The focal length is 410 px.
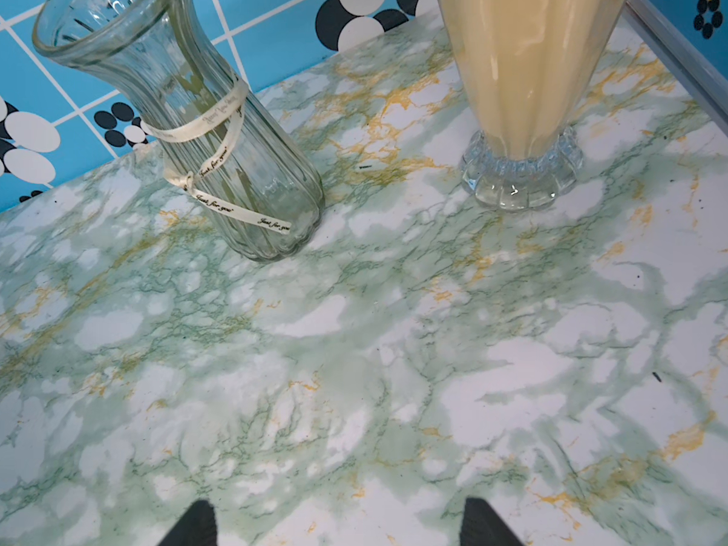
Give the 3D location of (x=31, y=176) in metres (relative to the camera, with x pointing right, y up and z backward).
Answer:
(-0.450, 0.122, -0.513)

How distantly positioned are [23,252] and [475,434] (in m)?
0.545

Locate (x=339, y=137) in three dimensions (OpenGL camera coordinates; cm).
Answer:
(-2.7, 12.8, -42.0)

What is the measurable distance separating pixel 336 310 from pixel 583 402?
0.583ft

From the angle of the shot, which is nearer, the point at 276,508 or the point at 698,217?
the point at 276,508

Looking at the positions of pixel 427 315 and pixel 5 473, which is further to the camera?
pixel 5 473

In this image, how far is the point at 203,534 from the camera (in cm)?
8.0

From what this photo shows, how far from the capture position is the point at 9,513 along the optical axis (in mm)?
314

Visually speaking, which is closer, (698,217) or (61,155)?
(698,217)

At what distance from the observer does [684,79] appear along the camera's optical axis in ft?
1.255

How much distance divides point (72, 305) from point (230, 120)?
29.2 centimetres

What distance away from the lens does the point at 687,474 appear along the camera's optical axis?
0.236 m

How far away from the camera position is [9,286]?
1.450 feet

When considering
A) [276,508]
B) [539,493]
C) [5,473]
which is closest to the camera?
[539,493]

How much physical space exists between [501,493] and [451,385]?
0.066 meters

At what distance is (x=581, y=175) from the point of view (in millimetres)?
336

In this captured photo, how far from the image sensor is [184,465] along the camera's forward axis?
11.78 inches

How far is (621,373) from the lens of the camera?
0.874ft

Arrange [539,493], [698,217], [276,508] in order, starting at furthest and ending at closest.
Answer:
1. [698,217]
2. [276,508]
3. [539,493]

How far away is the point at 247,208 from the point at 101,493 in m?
0.247

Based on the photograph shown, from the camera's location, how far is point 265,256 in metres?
0.354

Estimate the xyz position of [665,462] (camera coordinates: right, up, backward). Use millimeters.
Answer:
(168, -100, -241)

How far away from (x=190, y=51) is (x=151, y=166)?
11.66 inches
